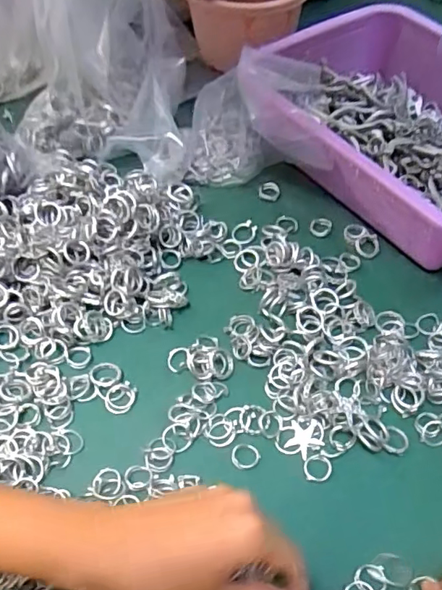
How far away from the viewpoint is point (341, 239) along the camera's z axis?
1.709 feet

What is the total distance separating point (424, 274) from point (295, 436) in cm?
20.8

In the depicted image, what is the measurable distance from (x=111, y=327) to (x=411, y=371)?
0.803 ft

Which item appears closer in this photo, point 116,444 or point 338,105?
point 116,444

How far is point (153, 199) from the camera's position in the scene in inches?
19.90

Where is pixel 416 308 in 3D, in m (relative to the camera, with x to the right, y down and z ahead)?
(0.170, 0.015, 0.462)

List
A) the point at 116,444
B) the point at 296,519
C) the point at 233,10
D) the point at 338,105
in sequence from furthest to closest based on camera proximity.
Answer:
1. the point at 233,10
2. the point at 338,105
3. the point at 116,444
4. the point at 296,519

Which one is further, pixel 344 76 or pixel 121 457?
pixel 344 76

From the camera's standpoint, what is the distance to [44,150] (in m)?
0.585

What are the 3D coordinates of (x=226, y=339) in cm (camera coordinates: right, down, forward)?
(0.5, 4.0, 44.2)

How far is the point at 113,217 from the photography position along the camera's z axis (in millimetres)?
479

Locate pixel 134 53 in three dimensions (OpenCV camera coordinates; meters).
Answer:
(-0.092, -0.252, 0.663)

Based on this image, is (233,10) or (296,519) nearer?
(296,519)

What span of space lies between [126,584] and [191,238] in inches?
13.15

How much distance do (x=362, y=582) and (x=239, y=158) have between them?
1.392ft

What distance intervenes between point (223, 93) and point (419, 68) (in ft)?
0.674

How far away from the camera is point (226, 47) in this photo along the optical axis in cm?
66.7

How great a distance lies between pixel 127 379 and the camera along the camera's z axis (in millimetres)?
420

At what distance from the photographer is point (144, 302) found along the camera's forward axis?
1.514 feet

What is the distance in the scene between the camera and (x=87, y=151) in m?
0.598

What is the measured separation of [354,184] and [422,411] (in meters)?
0.214

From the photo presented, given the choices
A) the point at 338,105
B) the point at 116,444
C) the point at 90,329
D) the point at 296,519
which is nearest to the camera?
the point at 296,519

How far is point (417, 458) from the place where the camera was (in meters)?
0.369
